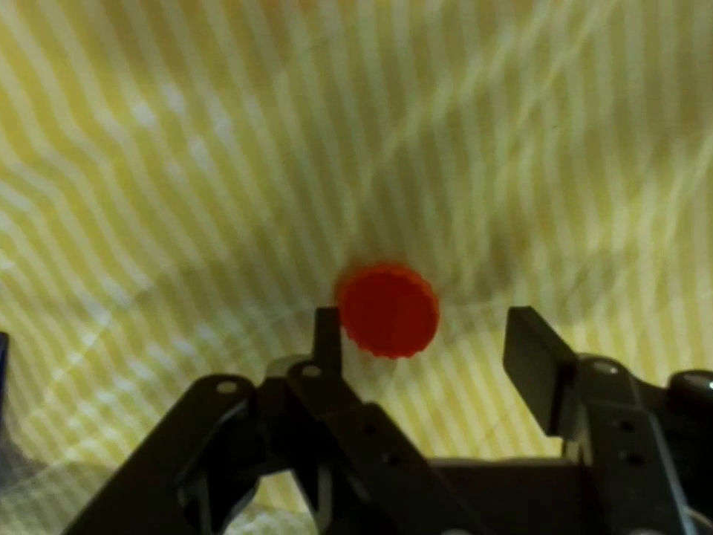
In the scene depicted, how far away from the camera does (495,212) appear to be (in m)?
0.163

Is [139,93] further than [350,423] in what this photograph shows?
Yes

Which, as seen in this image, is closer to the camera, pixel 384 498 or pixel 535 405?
pixel 384 498

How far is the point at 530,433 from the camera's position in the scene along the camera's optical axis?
0.210 meters

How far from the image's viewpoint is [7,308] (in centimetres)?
15.0

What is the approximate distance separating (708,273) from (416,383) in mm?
98

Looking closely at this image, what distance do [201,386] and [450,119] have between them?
93mm

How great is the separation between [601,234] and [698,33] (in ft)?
0.191

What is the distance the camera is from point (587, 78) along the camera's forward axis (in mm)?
147

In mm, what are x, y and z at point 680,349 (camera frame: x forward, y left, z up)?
(196, -113, -29)

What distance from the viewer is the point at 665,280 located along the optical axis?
182mm

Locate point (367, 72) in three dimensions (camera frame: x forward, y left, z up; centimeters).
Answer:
(13.7, -0.3, 4.9)

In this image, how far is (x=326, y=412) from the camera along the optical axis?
0.336 feet

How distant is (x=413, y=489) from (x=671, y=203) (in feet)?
0.428

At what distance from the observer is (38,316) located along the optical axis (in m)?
0.153

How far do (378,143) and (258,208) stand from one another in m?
0.037

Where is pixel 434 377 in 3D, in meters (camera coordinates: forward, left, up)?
(0.190, -0.027, -0.038)

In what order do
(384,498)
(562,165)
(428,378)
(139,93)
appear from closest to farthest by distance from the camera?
(384,498)
(139,93)
(562,165)
(428,378)

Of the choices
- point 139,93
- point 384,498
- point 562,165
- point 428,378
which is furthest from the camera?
point 428,378

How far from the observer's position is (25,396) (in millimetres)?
166

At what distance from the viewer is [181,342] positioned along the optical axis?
0.165 meters

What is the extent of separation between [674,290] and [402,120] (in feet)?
0.357
